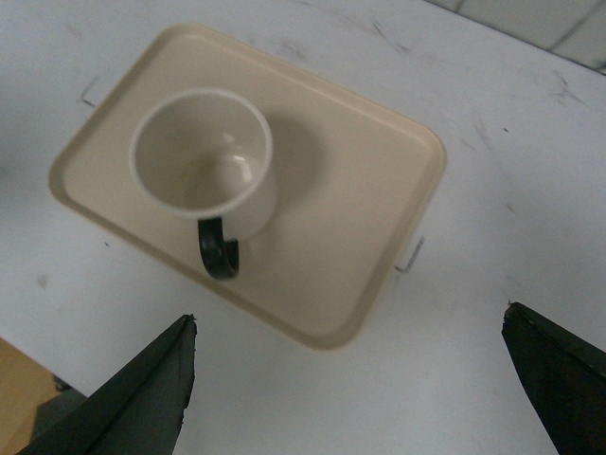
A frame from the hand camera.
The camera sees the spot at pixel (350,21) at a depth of 40.1 cm.
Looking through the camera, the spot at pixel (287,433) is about 28.2 cm away.
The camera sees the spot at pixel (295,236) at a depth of 32.4 cm.
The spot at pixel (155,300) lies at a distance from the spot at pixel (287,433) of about 14.7 cm.
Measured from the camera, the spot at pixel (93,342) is 30.2 cm away.
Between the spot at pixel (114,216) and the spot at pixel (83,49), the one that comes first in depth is the spot at pixel (114,216).
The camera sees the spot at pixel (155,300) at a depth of 30.9 cm.
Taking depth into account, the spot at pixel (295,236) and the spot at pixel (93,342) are 18.5 cm apart.
